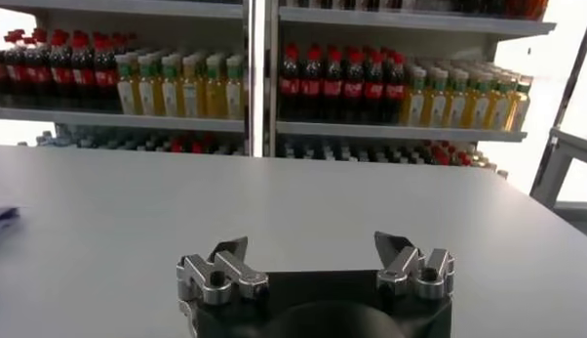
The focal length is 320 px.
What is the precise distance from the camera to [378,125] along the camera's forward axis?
110.0 cm

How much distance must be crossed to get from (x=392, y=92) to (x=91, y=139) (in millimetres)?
1151

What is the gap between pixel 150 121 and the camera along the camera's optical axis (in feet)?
3.641

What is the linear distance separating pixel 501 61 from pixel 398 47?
41.8 centimetres

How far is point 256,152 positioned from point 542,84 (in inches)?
40.08

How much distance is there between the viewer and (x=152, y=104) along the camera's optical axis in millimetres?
1113

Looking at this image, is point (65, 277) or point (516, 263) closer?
point (65, 277)

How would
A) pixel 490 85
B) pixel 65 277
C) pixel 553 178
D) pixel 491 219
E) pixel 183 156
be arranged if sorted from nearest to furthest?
1. pixel 65 277
2. pixel 491 219
3. pixel 183 156
4. pixel 553 178
5. pixel 490 85

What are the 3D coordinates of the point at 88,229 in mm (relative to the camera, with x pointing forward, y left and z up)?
(380, 238, -70)

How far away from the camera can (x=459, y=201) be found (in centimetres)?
47.4

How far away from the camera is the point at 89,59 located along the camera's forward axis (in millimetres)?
1080

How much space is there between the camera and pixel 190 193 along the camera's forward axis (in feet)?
1.529

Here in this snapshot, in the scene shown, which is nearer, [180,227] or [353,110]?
[180,227]

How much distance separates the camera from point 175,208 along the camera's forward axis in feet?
1.405

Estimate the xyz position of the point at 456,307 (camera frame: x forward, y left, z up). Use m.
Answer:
(0.286, -0.149, -0.126)

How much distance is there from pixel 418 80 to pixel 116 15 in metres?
1.205

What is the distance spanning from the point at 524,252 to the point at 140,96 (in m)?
1.138

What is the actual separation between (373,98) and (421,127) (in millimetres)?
195

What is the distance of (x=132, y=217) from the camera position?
40.5 cm

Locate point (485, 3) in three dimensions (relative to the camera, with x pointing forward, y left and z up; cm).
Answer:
(101.0, -61.4, 52.9)

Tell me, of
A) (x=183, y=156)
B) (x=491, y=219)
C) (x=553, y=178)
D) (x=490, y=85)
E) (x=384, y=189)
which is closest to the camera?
(x=491, y=219)

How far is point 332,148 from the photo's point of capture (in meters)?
1.292

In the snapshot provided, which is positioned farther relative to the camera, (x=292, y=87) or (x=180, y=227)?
(x=292, y=87)
